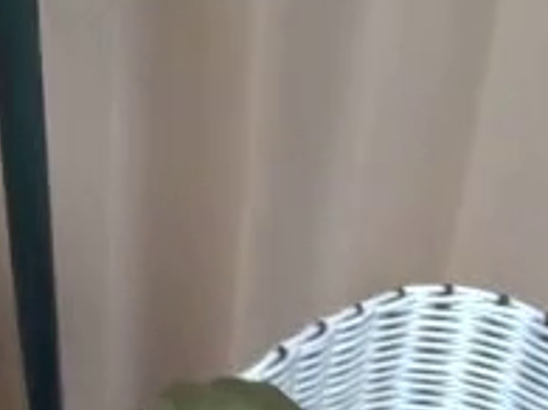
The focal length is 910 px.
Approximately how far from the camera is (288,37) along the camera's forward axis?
626mm

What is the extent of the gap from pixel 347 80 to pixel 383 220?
119 millimetres

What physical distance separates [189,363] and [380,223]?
20.4cm

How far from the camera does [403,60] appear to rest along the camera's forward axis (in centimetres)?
65.0

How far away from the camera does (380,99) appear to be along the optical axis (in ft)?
2.175

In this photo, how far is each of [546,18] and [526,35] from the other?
0.055 feet

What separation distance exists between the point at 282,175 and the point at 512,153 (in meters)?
0.176

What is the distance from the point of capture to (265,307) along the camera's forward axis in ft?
2.438

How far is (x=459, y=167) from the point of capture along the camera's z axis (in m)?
0.701

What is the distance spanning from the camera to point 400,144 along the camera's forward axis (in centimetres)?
68.5

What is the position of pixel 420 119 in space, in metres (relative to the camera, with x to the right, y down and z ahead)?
(0.106, -0.061, 0.676)

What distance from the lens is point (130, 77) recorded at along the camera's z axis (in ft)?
2.059

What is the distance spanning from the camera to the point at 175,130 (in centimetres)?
65.1

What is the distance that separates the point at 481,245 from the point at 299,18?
0.249 metres

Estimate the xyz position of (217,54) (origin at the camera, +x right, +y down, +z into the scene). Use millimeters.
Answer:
(-38, -99, 625)

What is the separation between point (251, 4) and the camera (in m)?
0.610

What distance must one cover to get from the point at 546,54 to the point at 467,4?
0.075m

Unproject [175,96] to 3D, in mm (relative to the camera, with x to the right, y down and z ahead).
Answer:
(-68, -73, 638)
